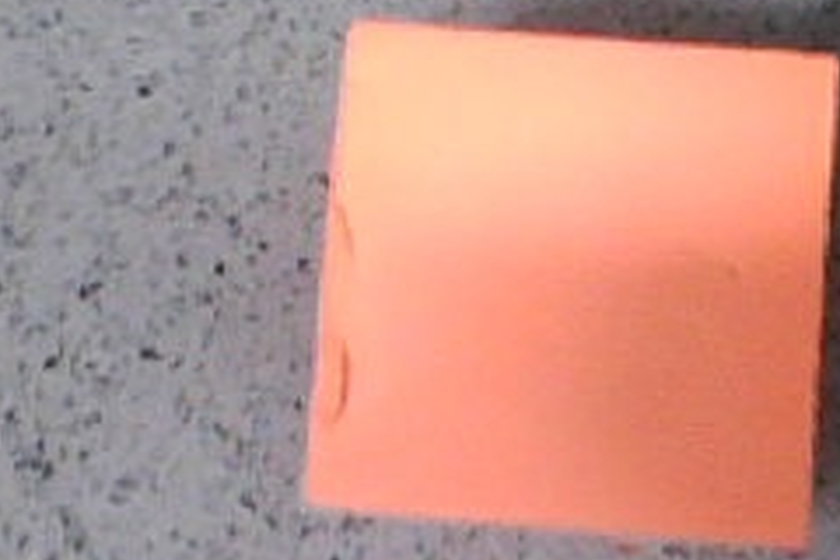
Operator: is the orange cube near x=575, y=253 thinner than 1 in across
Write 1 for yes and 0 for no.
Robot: 0
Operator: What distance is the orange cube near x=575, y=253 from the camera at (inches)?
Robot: It's 8.3 in away.
